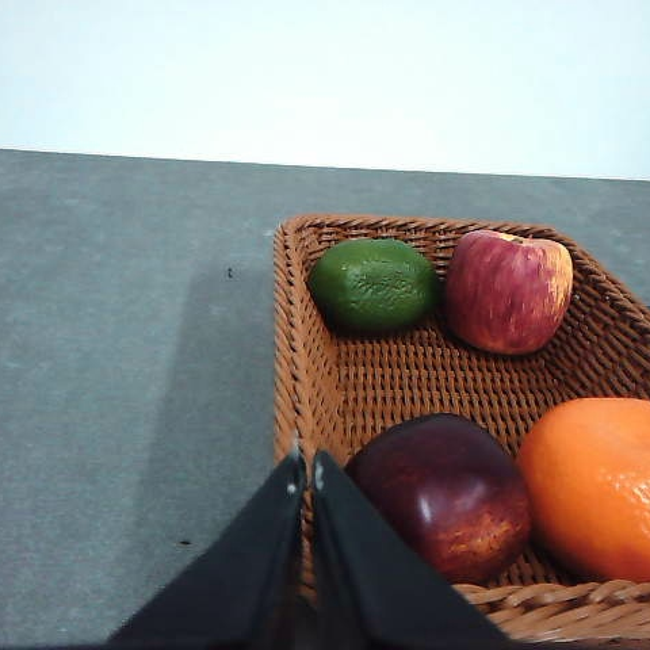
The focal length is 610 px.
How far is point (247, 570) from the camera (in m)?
0.083
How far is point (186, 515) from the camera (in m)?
0.272
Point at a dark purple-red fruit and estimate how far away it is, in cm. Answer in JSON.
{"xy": [443, 494], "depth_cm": 20.2}
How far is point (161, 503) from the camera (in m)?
0.277
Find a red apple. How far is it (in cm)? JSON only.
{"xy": [508, 290], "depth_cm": 33.9}
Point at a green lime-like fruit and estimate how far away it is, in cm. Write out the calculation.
Pixel: (375, 285)
Edges: (373, 239), (373, 335)
Size in pixels = 335 - 239 = 96 px
Actual size ≈ 5.8 cm
Depth = focal length · actual size / size in pixels = 610 · 5.8 / 96 = 36.9 cm
